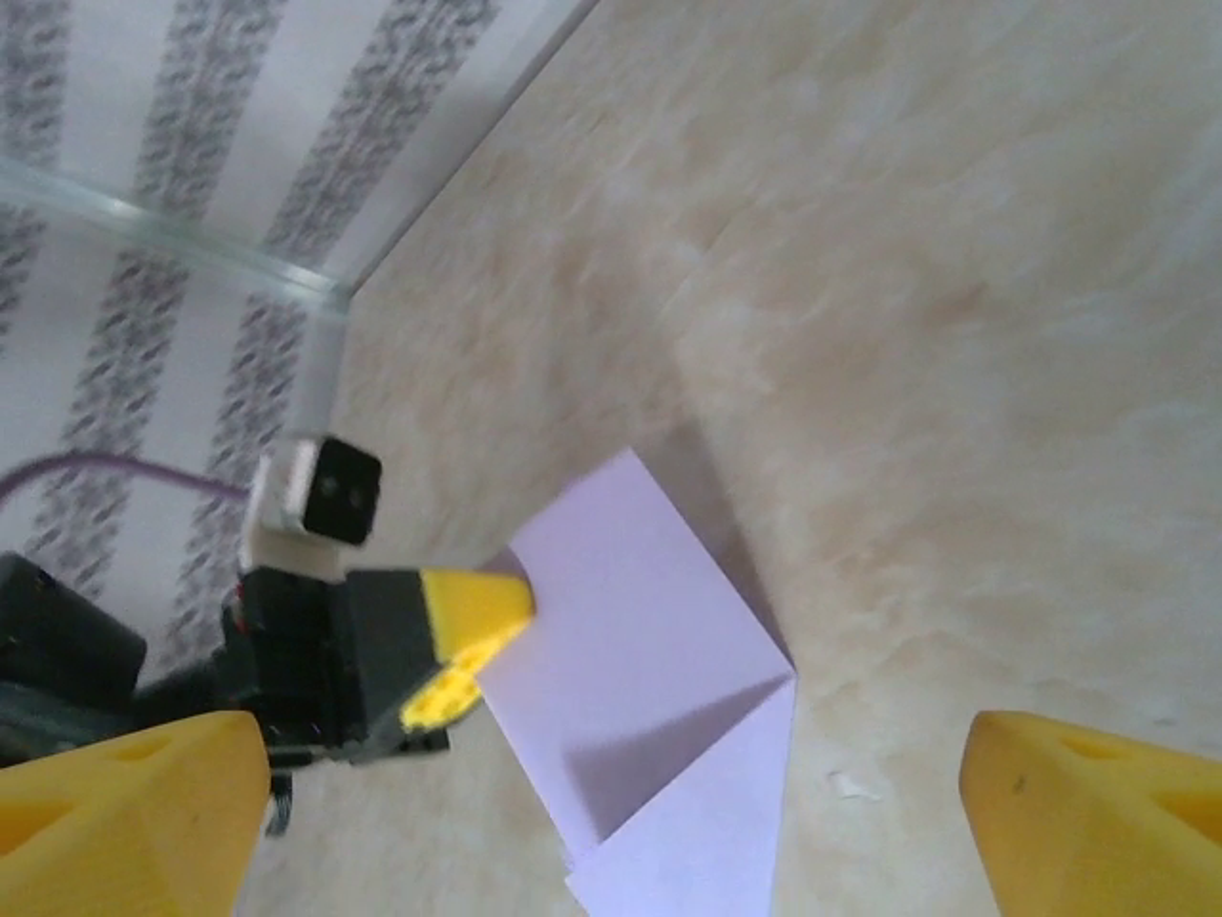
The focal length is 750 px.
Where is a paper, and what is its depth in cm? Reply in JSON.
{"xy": [642, 698], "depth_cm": 24.8}
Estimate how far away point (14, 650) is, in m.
0.249
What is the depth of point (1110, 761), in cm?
7.5
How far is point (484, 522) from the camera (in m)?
0.466
